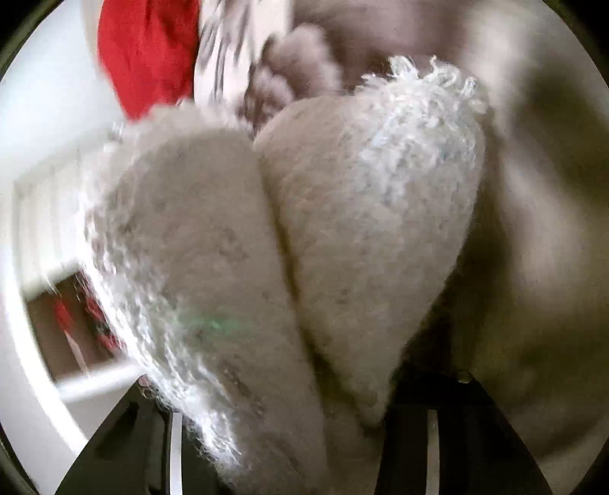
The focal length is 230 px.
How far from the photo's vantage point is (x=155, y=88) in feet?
1.888
